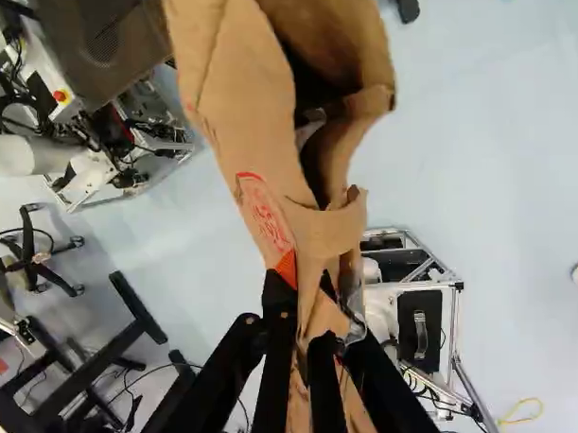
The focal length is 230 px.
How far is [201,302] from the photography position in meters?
1.46

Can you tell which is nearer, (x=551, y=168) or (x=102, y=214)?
(x=551, y=168)

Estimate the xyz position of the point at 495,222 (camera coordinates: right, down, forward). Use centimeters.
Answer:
(98.1, 3.0, 101.9)

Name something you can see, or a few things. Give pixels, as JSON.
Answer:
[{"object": "crumpled bag", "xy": [243, 130]}]

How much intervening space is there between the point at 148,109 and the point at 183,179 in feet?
1.23

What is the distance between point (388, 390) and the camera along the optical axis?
8.5 centimetres

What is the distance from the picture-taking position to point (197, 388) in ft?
0.29

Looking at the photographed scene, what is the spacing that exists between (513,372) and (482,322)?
1.390 ft

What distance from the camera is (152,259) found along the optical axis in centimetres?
144.4

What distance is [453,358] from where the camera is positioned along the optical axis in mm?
650

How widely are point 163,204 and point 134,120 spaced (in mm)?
624

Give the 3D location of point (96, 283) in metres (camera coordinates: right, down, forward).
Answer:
(-1.343, 0.469, 1.590)

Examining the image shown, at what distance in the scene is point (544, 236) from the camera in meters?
0.99

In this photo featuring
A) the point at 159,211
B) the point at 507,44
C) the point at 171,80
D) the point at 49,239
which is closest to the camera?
the point at 507,44

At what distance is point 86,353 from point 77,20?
7.794 feet

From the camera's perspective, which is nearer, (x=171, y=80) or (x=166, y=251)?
(x=171, y=80)

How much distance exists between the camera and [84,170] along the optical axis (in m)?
0.74

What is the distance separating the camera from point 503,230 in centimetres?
102.1
